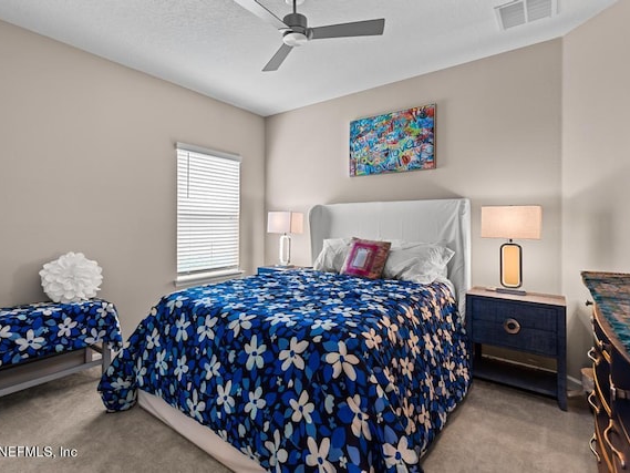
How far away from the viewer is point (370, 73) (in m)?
3.42

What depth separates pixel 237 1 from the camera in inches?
72.2

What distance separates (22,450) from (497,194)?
372 cm

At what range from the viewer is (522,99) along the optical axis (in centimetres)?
295

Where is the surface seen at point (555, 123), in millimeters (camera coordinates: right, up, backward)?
(1891, 890, -2805)

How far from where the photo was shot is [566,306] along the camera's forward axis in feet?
8.27

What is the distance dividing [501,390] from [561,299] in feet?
2.60

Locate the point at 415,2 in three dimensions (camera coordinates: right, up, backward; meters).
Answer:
(0.67, 1.57, -2.36)

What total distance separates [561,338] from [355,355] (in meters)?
1.73

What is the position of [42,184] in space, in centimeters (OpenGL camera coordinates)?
(-217, 41, -271)

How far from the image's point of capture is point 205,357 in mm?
1832

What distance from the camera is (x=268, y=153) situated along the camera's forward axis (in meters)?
4.71

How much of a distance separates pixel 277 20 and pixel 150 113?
6.59ft

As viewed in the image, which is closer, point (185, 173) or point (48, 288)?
point (48, 288)

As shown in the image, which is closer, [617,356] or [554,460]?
[617,356]

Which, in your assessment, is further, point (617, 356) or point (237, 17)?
point (237, 17)

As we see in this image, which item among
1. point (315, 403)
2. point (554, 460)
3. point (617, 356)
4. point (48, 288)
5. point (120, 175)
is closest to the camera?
point (617, 356)

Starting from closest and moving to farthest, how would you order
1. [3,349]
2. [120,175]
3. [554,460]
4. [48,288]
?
[554,460] → [3,349] → [48,288] → [120,175]

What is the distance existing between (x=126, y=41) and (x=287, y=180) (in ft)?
7.40

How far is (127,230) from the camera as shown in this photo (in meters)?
3.28

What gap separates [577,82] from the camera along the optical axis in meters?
2.63

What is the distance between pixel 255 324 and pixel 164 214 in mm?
2356

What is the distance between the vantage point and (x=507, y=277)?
9.18 ft
